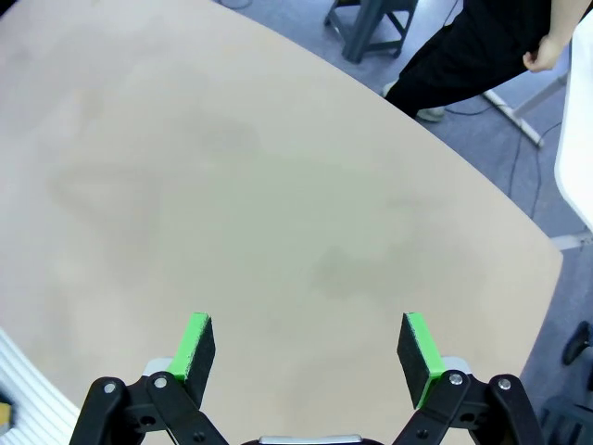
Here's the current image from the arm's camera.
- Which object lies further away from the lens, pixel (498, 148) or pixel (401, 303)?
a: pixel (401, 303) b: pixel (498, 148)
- b
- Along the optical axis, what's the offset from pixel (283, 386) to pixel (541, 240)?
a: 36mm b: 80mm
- b
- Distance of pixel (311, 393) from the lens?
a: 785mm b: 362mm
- b
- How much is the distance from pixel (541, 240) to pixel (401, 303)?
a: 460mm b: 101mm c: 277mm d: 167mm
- c
